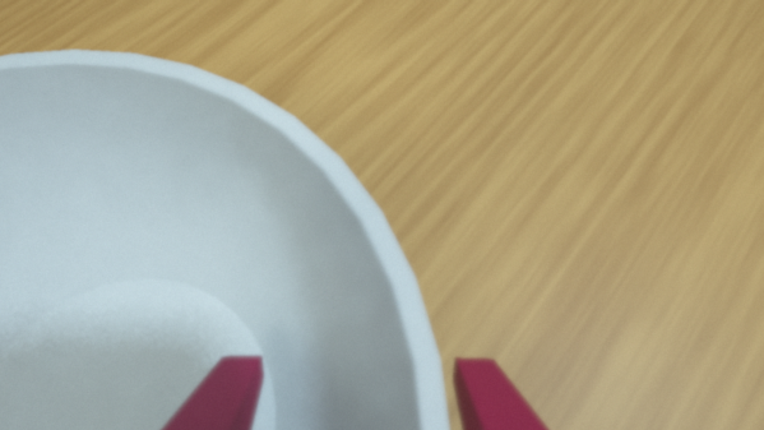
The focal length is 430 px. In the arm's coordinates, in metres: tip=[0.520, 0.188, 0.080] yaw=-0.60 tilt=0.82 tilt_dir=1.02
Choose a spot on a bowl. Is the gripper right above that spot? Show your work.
Bowl: pixel (174, 269)
Where the gripper would land if it went straight down: (362, 375)
Gap right in the picture ≈ -0.042 m
Gap up in the picture ≈ 0.021 m
Picture right, in the arm's axes = (cos(yaw), sin(yaw)) = (cos(-0.60), sin(-0.60)) = (0.825, -0.565)
Picture up, in the arm's axes = (-sin(yaw), cos(yaw)) = (0.565, 0.825)
Move = gap right × picture right + gap up × picture up = -0.042 × (0.825, -0.565) + 0.021 × (0.565, 0.825) = (-0.023, 0.041) m
Goal = tip + move = (0.520, 0.188) + (-0.023, 0.041) = (0.497, 0.229) m
Length of the move = √((-0.023)² + 0.041²) = 0.047 m
Lined up (within 0.02 m)? 0.047 ≥ 0.02, so no
